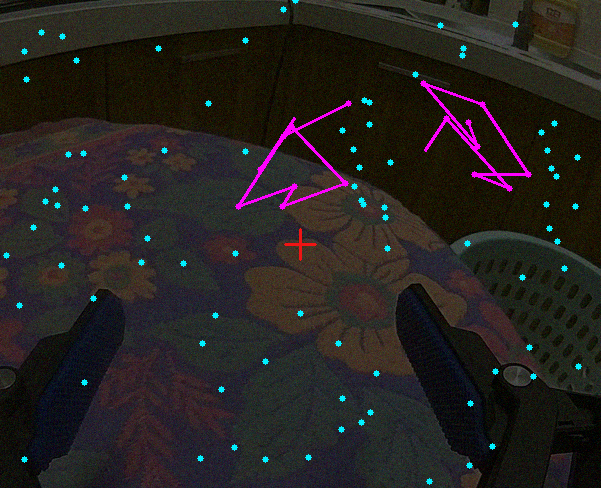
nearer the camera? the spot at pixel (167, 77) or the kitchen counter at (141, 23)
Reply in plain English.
Looking at the spot at pixel (167, 77) and the kitchen counter at (141, 23), what sits nearer the lens is the kitchen counter at (141, 23).
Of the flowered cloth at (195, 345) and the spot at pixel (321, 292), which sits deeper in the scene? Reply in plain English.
For the flowered cloth at (195, 345) versus the spot at pixel (321, 292), the deeper object is the spot at pixel (321, 292).
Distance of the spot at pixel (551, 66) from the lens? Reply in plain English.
The spot at pixel (551, 66) lies at roughly 59.5 cm from the camera.
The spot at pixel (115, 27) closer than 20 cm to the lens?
no
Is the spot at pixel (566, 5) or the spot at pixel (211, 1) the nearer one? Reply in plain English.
Comparing the spot at pixel (566, 5) and the spot at pixel (211, 1), the smaller distance from the camera belongs to the spot at pixel (211, 1).
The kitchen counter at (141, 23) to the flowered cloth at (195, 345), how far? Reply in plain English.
The 3D distance between the kitchen counter at (141, 23) and the flowered cloth at (195, 345) comes to 46.7 cm.
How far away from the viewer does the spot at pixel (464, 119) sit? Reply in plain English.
The distance from the camera to the spot at pixel (464, 119) is 69.3 cm.
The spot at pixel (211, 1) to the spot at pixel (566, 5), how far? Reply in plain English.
Straight-line distance, the spot at pixel (211, 1) to the spot at pixel (566, 5): 95.7 cm.
